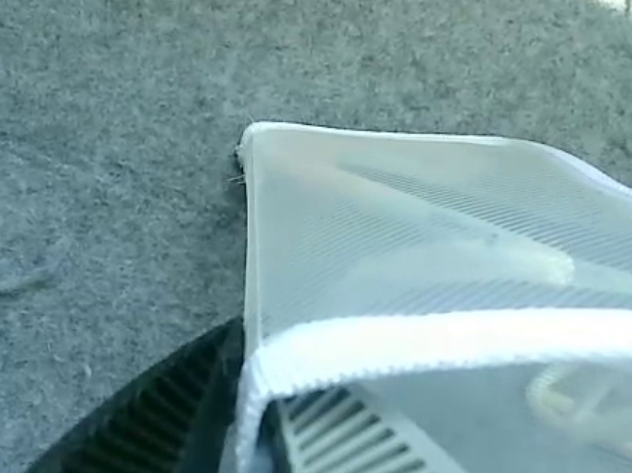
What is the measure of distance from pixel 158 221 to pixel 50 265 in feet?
0.165

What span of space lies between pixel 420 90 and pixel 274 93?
6.6 cm

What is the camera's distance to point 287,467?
97 millimetres

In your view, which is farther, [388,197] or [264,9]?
[264,9]

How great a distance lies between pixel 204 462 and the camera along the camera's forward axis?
10.5 centimetres

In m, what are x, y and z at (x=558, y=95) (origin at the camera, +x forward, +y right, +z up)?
(0.314, 0.111, 0.065)

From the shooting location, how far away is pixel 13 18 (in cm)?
28.0

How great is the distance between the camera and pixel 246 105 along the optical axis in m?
0.293

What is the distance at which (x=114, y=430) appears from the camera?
0.101 metres

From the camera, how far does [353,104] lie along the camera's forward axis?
0.300 metres

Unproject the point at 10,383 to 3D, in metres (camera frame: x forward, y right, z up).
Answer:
(0.275, -0.132, -0.064)

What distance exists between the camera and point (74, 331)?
0.917 ft

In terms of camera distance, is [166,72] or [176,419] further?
[166,72]

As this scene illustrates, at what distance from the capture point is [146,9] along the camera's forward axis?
11.35 inches

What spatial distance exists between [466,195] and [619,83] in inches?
3.93

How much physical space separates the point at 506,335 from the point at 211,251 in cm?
19.2

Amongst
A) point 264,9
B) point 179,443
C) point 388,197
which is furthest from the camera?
point 264,9

